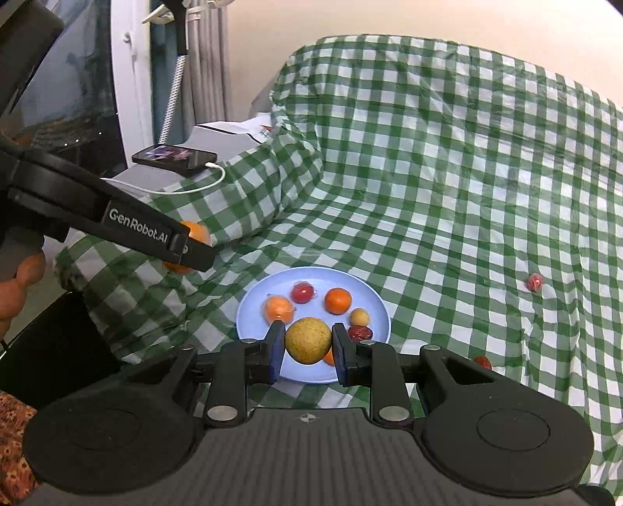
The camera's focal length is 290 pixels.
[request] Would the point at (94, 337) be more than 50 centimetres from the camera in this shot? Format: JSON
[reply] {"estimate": false}
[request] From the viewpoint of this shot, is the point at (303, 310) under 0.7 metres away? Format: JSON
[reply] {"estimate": true}
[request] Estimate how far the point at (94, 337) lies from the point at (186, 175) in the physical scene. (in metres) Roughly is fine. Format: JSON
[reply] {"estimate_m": 0.28}
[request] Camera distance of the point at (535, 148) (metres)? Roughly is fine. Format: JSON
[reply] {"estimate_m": 0.49}
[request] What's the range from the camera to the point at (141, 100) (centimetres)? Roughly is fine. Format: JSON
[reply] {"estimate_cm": 87}
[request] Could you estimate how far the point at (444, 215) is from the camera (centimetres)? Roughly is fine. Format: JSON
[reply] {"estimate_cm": 59}
